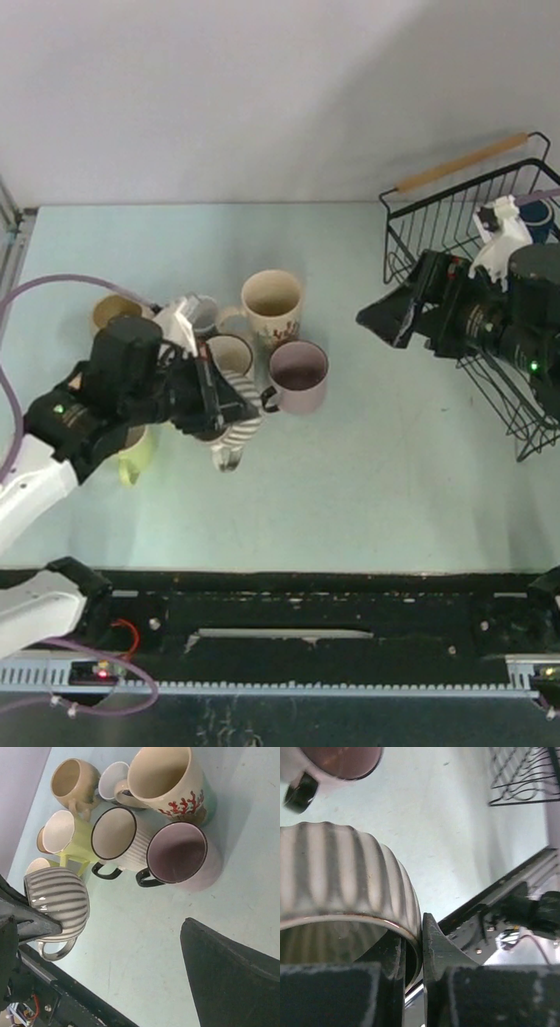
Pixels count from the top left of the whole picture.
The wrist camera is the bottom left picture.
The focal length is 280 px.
The lateral offset of the floral cup at (172, 773) from the gripper fingertips is 104 mm right.
The lateral offset of the yellow-green cup at (62, 832) from the gripper fingertips is 69 mm left.
The lateral offset of the mauve cup at (185, 855) from the gripper fingertips is 139 mm right.
The lateral offset of the black-handled white cup at (121, 835) from the gripper fingertips is 35 mm right.
